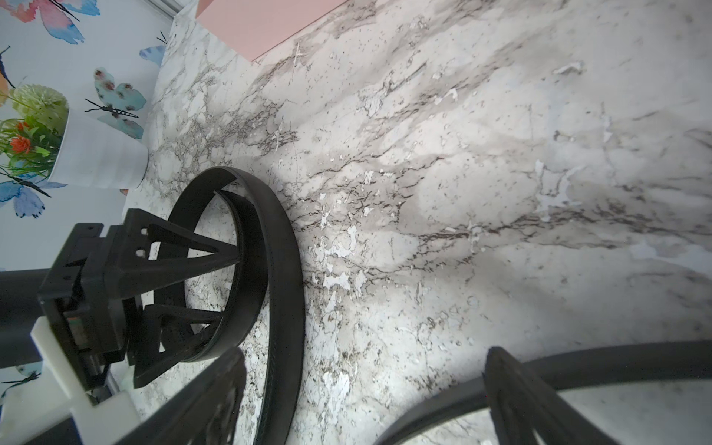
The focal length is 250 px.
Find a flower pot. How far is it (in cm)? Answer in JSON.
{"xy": [102, 160], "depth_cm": 44.8}
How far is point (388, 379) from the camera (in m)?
0.162
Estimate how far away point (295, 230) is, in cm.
23.4
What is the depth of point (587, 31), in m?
0.133
